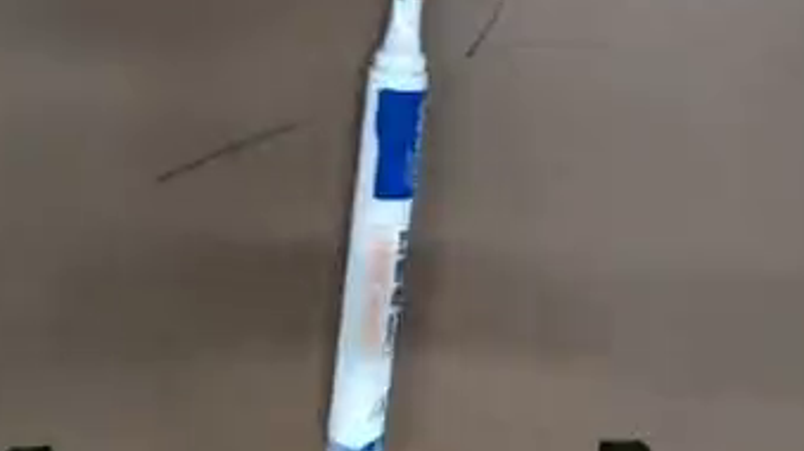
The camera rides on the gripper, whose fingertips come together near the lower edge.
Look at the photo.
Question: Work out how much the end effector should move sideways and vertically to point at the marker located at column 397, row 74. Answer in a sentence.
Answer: Lining the jaws up with the marker located at column 397, row 74 requires a translation of 1.1 cm right and 5.9 cm up.

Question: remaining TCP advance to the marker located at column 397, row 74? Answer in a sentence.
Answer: To be level with the marker located at column 397, row 74, the gripper must still advance 7.7 cm.

